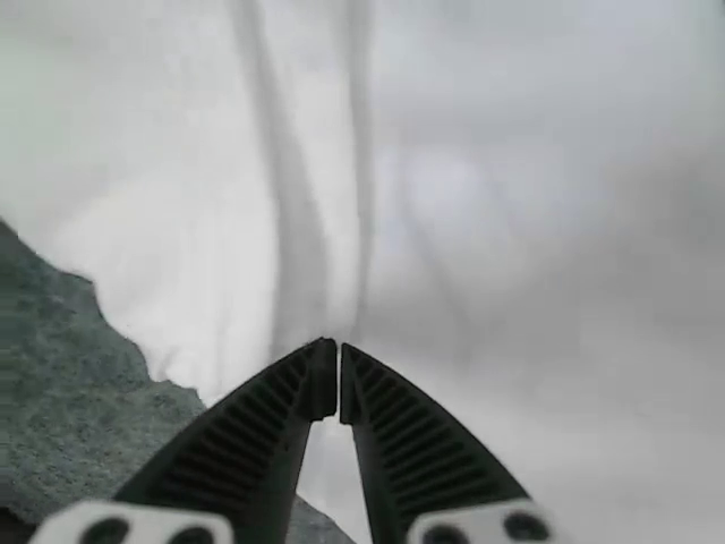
(1) Range to the point at (705, 110)? (in cm) No need to be exact. Say it as you would aloud.
Solution: ten centimetres
(2) Compute the depth of the point at (566, 328) in camera coordinates. (in cm) No need to be exact. Say it as you would aloud.
Solution: thirteen centimetres
(3) Calculate the distance from the point at (58, 96) to the point at (145, 224). (in cm) No need to be exact. Say it as you would aloud.
Solution: three centimetres
(4) What distance is there between the point at (705, 110) and the point at (80, 149)? (in cm) No need to be exact. Say it as you would aloud.
Solution: thirteen centimetres
(5) Along the viewing direction, how far away is the point at (145, 224)? (in cm) No need to be exact. Say it as you would aloud.
Solution: thirteen centimetres
